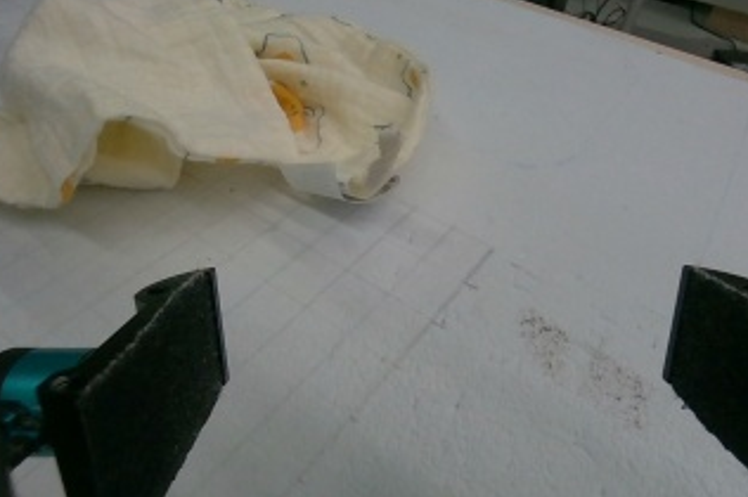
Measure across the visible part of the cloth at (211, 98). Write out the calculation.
Actual size: about 18.3 cm
Endpoints: (1, 98), (429, 98)
Apparent size = 429 - 1 = 428 px
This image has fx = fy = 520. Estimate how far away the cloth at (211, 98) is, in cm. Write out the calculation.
Distance = focal length * actual size / apparent size = 520 * 18.3 / 428 = 22.2 cm
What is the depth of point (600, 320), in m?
0.19
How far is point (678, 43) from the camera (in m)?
2.01
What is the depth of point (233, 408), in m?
0.16
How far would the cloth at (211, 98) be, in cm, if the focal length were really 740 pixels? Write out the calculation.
Distance = focal length * actual size / apparent size = 740 * 18.3 / 428 = 31.6 cm
